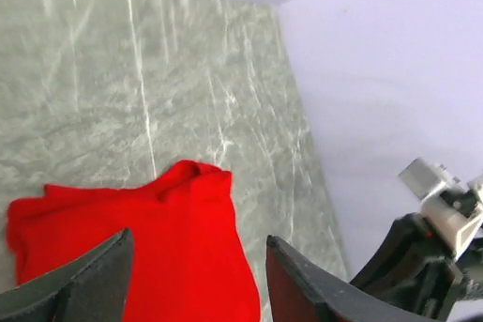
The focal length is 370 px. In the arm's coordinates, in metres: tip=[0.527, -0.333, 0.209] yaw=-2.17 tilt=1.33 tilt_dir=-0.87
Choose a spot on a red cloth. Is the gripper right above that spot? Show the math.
Red cloth: at (192, 309)
Where the gripper would land: (25, 275)
Offset right in the image ≈ 0.139 m
Offset up in the image ≈ -0.019 m
Image right, in the arm's axes = (cos(yaw), sin(yaw)) = (cos(-2.17), sin(-2.17)) = (-0.564, -0.826)
Image up, in the arm's axes = (-sin(yaw), cos(yaw)) = (0.826, -0.564)
Move = offset right × image right + offset up × image up = 0.139 × (-0.564, -0.826) + (-0.019) × (0.826, -0.564) = (-0.094, -0.104) m
Goal = tip + move = (0.527, -0.333) + (-0.094, -0.104) = (0.433, -0.437) m
Length of the move = √((-0.094)² + (-0.104)²) = 0.140 m
Lined up (within 0.02 m)? 0.140 ≥ 0.02, so no
